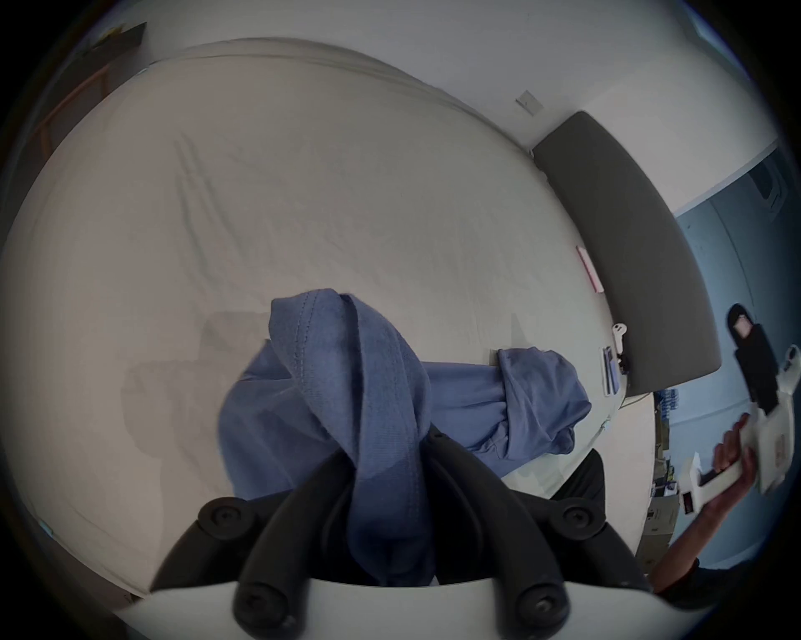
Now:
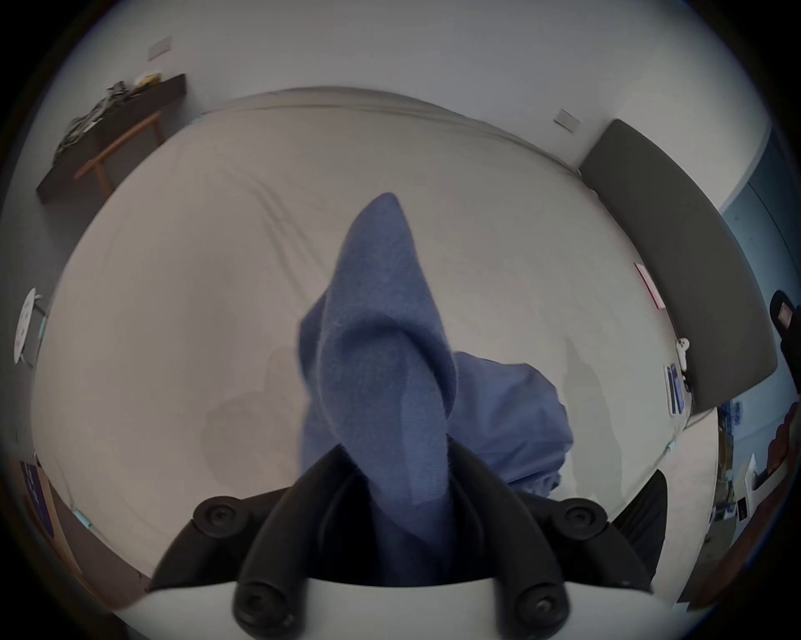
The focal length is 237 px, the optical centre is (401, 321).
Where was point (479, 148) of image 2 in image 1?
[429, 113]
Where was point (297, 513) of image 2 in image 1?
on the gripper
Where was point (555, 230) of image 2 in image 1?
[496, 200]
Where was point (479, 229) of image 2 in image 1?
[410, 188]
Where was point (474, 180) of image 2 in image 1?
[415, 141]
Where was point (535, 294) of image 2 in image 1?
[465, 260]
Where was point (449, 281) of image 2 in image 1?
[365, 238]
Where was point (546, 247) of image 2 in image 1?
[484, 215]
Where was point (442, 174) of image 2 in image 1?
[379, 131]
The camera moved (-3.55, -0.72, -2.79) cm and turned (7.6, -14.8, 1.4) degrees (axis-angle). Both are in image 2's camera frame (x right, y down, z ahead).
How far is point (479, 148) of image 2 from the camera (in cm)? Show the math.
In image 1: (429, 113)
Lens distortion: too large to triangulate
Depth by eye ≈ 60.0 cm
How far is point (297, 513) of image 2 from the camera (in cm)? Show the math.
In image 1: it moves with the camera, so can't triangulate
Depth by eye ≈ 4.5 cm
